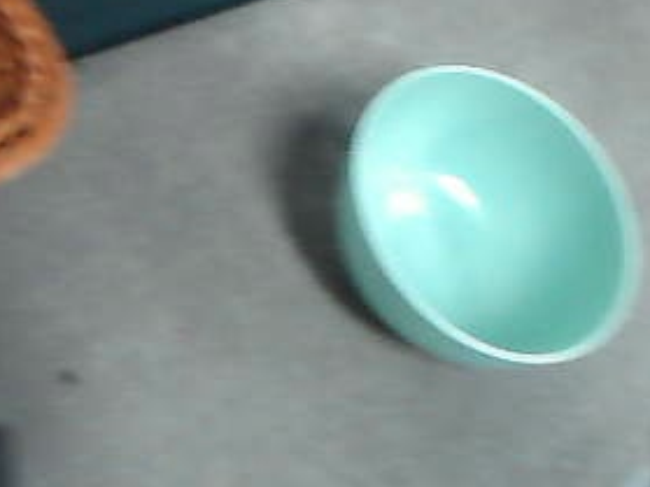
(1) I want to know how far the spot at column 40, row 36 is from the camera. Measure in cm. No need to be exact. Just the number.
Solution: 33
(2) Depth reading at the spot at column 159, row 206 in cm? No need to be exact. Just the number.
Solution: 39
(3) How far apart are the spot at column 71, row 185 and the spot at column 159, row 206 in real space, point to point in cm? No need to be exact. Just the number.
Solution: 3
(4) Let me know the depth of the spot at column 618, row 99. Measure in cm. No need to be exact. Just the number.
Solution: 52
